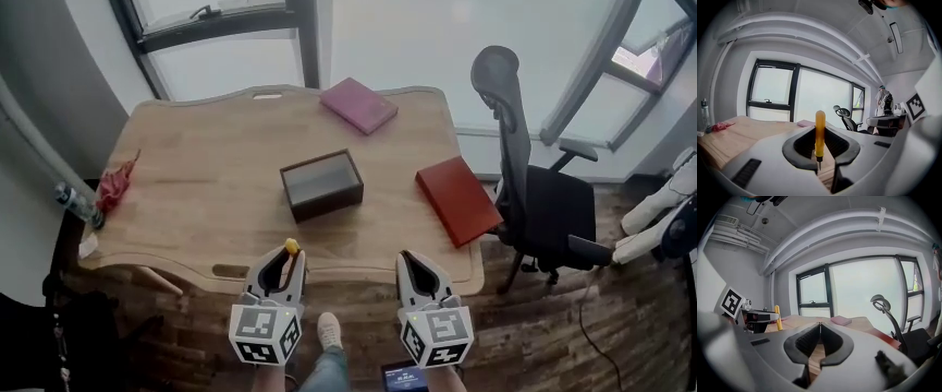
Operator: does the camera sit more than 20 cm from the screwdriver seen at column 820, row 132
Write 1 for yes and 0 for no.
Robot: 0
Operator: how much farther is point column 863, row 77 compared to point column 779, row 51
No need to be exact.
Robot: 94 cm
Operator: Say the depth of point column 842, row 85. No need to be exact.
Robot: 163 cm
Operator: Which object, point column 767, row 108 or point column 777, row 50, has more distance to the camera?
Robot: Point column 767, row 108
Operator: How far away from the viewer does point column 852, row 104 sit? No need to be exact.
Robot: 169 cm
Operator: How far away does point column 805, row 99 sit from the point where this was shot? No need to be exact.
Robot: 120 cm
